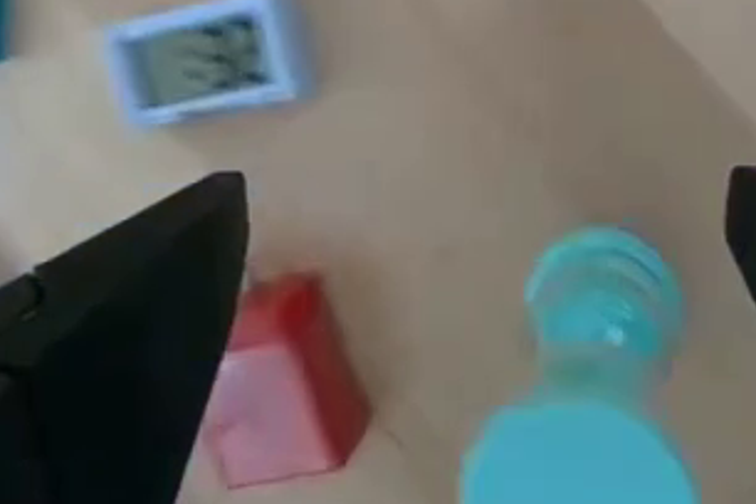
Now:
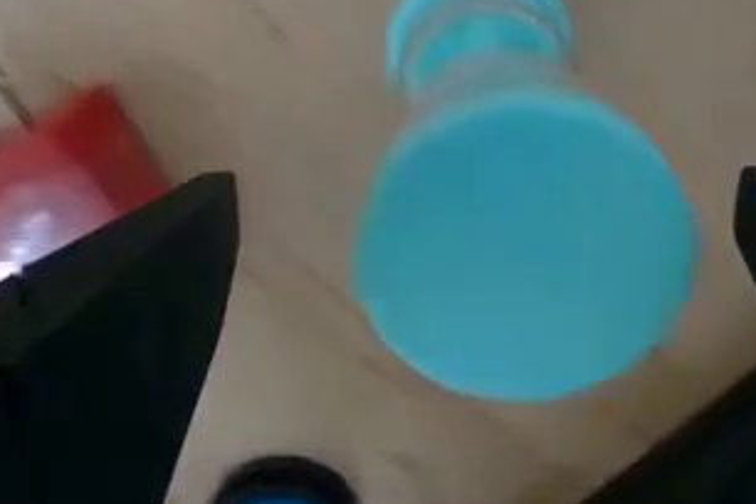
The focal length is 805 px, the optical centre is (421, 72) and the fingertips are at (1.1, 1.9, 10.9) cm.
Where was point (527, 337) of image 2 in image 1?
out of view
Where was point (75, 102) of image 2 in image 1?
[293, 287]
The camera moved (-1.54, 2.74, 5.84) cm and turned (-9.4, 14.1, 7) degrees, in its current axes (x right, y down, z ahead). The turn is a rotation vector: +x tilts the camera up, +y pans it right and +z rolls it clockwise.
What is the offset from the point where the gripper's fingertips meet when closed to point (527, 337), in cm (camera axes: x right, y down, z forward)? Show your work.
Same point in image 1: out of view, so can't triangulate
Depth ≈ 9.2 cm
Right of the camera = (x − centre x) × depth ÷ focal length = (527 − 421) × 9.2 ÷ 805 = 1.2 cm
Down from the camera = (y − centre y) × depth ÷ focal length = (337 − 72) × 9.2 ÷ 805 = 3.0 cm
From the fingertips = (right, down, depth) − fingertips = (1.2, 3.0, 9.2) − (1.1, 1.9, 10.9) = (0.1, 1.1, -1.7) cm
If I closed now, would that point be between the fingertips? yes
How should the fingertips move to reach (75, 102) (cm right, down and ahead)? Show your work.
Same point in image 1: (293, 287)
Lens distortion: small
Without the rotation = (293, 287) rotated by (9.4, -14.1, -7) degrees = (106, 186)
Disparity in y = 186 − 102 = 84 px
Pixels from centre = 186 − 72 = 114 px
Depth = (focal length × move down − pixels from centre × move ahead) ÷ disparity = (805 × 2.74 − 114 × 5.84) ÷ 84 = (2205.7 − 665.76) ÷ 84 = 1539.94 ÷ 84 = 18.3 cm
Right of the camera = (x − centre x) × depth ÷ focal length = (75 − 421) × 18.3 ÷ 805 = -7.9 cm
Down from the camera = (y − centre y) × depth ÷ focal length = (102 − 72) × 18.3 ÷ 805 = 0.7 cm
From the fingertips = (right, down, depth) − fingertips = (-7.9, 0.7, 18.3) − (1.1, 1.9, 10.9) = (-9.0, -1.2, 7.4) cm
If I closed now, would that point be between the fingertips? no
